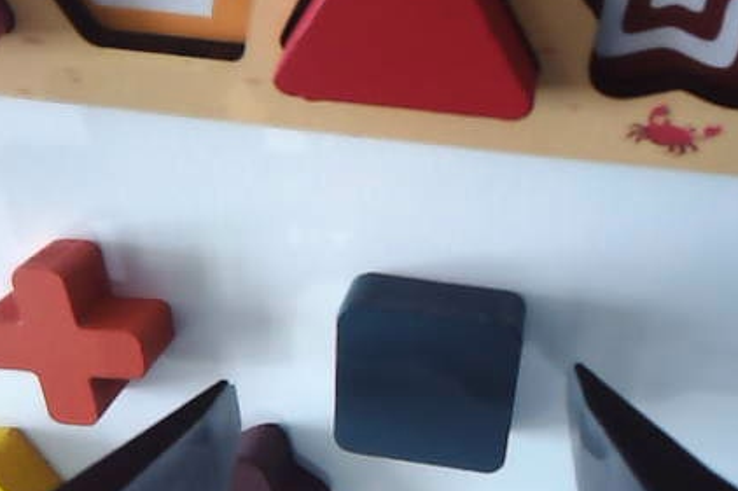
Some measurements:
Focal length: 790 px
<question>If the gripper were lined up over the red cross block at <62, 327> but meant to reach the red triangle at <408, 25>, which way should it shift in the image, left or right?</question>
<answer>right</answer>
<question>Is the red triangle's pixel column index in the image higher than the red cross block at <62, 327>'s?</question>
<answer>yes</answer>
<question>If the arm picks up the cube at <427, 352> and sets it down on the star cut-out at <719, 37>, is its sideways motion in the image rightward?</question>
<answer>yes</answer>
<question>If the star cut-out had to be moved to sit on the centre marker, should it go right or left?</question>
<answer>left</answer>
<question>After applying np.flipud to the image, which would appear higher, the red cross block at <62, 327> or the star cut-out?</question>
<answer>the red cross block</answer>
